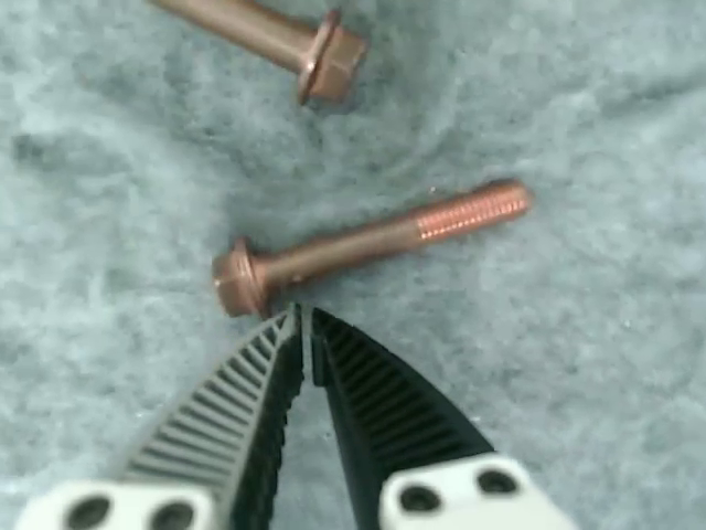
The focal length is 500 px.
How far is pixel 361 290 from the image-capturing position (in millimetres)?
122

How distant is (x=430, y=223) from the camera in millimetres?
115

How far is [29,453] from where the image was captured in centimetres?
12.9

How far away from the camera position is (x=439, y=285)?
0.121m

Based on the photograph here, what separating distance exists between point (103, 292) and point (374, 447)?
0.077 m

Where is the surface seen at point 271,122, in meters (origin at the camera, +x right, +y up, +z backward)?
(-0.018, 0.034, -0.114)

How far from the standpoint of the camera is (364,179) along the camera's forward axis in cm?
11.7

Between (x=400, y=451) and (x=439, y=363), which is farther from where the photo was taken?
(x=439, y=363)

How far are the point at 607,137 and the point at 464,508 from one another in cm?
8.7

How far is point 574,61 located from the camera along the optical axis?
0.356ft

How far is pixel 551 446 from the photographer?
13.2 cm

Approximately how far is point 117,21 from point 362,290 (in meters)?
0.081

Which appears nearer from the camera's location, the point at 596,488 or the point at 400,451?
the point at 400,451

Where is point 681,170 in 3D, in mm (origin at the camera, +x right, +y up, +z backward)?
(76, 23, -114)

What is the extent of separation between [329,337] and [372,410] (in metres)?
0.025

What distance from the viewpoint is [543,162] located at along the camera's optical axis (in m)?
0.113

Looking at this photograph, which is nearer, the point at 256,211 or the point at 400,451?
the point at 400,451
